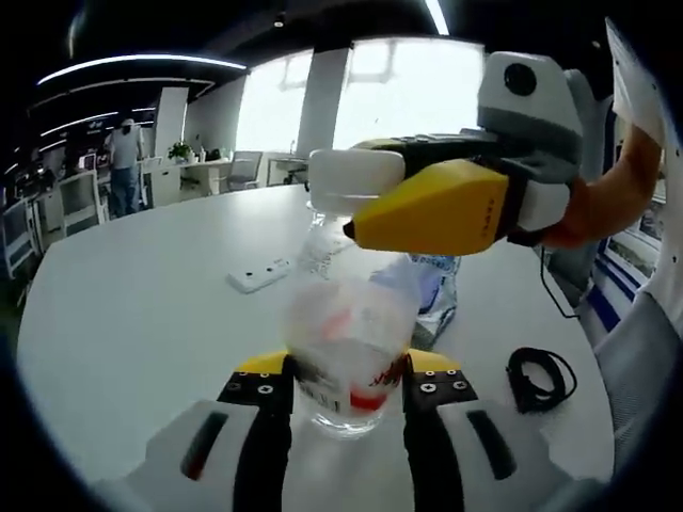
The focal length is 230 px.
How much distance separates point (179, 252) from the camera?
1.037 ft

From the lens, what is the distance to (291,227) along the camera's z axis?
0.498 m

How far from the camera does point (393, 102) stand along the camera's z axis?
2.157 meters

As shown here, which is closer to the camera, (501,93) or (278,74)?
(501,93)

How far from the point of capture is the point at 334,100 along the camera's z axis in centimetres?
243.5

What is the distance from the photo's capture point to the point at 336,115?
2.492m

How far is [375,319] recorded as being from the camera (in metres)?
0.080

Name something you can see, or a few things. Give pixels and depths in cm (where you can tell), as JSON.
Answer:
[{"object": "white power strip", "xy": [258, 275], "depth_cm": 30.0}, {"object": "crumpled clear bag", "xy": [431, 294]}, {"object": "clear bottle", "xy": [347, 358]}, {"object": "white desk", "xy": [140, 309]}, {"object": "coiled black strap", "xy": [539, 376]}]

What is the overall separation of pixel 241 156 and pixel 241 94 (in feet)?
7.556

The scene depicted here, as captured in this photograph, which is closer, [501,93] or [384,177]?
[384,177]

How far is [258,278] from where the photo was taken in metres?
0.292

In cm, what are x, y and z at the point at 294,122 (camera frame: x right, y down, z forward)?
(-81.0, -198.7, 288.6)

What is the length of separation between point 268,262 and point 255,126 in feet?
13.086

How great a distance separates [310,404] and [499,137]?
0.645 feet

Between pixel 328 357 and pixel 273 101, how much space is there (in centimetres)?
402.3

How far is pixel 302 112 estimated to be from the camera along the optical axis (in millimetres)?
2700

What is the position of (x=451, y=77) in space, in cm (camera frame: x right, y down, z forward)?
(115.5, -196.8, 171.0)

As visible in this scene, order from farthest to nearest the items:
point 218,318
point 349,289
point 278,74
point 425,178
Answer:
point 278,74 > point 218,318 > point 349,289 > point 425,178
